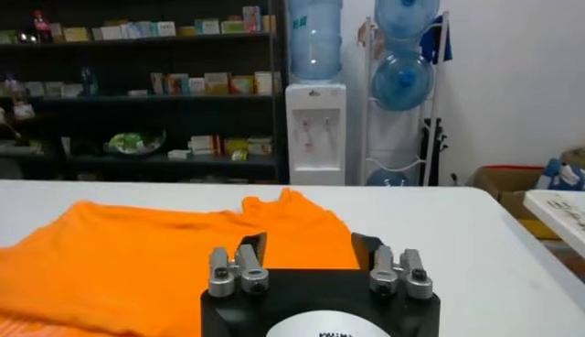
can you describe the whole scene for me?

a gripper is at the bottom of the view, facing a white table with bright orange fabric lying across it. behind the table there are dark shelves holding lots of small boxes, a white water dispenser and a rack of big blue water bottles. some cardboard boxes sit off to the right.

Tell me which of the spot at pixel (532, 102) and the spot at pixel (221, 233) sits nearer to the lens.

The spot at pixel (221, 233).

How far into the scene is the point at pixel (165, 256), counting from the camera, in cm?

41.3 cm.

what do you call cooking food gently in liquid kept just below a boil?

simmering

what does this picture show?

a black gripper over a white table with orange fabric on it, with shelves and a water dispenser in the background.

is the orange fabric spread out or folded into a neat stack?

loosely spread out

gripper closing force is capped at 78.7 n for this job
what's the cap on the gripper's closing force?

the closing force is capped at 78.7 n.

